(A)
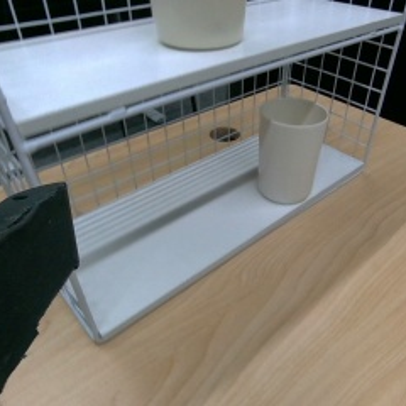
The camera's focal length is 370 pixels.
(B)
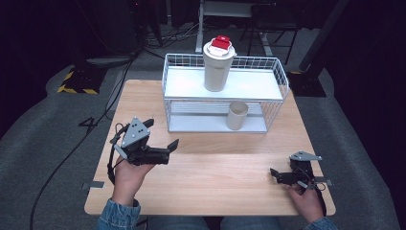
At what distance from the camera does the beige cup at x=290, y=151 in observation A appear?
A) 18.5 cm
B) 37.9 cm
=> B) 37.9 cm
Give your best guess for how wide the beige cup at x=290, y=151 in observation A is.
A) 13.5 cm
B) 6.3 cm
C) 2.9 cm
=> B) 6.3 cm
